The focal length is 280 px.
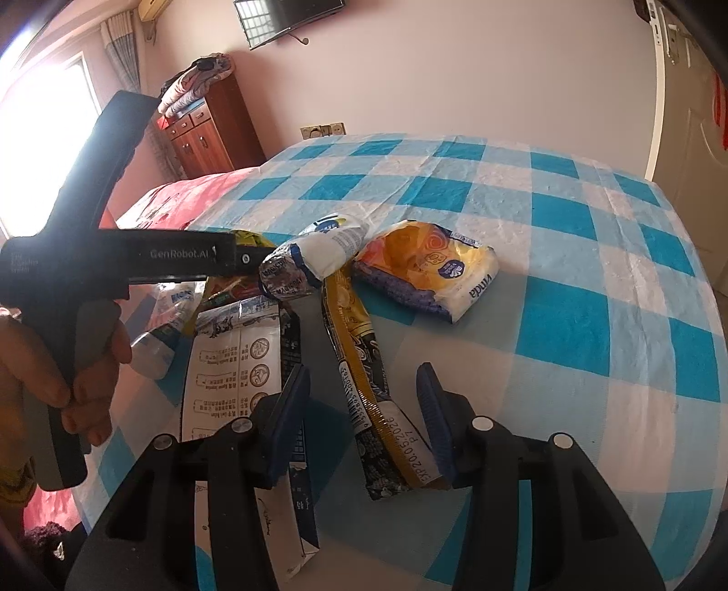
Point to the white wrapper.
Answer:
[314, 259]

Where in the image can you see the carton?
(241, 364)

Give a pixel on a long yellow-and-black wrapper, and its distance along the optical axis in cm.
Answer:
[369, 391], 10.3 cm

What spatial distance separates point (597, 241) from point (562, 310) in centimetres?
8.4

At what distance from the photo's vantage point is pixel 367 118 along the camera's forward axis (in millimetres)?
1305

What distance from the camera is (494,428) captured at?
71 mm

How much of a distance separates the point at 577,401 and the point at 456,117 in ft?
4.512

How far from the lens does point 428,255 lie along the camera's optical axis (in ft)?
0.536

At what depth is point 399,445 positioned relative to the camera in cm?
9.0

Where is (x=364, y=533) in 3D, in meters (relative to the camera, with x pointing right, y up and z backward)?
(-0.001, -0.096, -0.086)

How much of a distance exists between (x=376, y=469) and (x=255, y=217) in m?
0.271

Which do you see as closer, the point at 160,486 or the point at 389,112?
the point at 160,486

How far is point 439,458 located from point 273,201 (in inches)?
11.74

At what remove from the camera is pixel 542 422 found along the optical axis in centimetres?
9.8

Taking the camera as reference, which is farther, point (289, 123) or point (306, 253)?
point (289, 123)

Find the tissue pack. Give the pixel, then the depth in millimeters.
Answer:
[428, 268], 156 millimeters

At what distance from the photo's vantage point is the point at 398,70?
0.997m

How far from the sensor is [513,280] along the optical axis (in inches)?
5.92

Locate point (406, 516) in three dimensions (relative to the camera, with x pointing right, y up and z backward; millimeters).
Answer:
(16, -87, -88)

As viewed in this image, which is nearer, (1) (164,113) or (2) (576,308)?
(2) (576,308)

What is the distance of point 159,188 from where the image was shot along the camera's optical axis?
1126mm
